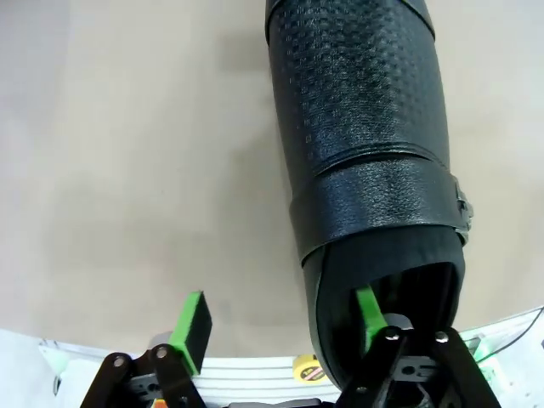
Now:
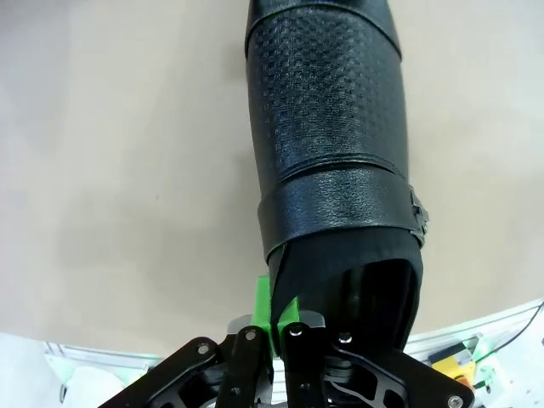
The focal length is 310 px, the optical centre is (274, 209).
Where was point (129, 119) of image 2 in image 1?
[131, 101]
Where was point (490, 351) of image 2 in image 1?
[490, 352]
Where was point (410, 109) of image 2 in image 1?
hidden
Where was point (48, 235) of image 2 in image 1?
[39, 227]
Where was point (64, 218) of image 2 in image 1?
[56, 210]
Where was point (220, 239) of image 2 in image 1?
[228, 236]
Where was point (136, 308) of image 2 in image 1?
[134, 308]
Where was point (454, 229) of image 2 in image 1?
[474, 233]
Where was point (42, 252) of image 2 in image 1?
[33, 245]
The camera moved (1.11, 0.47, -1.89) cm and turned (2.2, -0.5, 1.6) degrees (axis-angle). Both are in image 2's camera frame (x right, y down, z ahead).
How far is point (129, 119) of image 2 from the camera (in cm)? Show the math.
Same point in image 1: (131, 101)
Lens distortion: too large to triangulate
Estimated depth ≈ 17.7 cm
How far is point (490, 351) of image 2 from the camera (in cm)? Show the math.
Same point in image 1: (490, 352)
Lens distortion: too large to triangulate
Estimated depth ≈ 45.1 cm
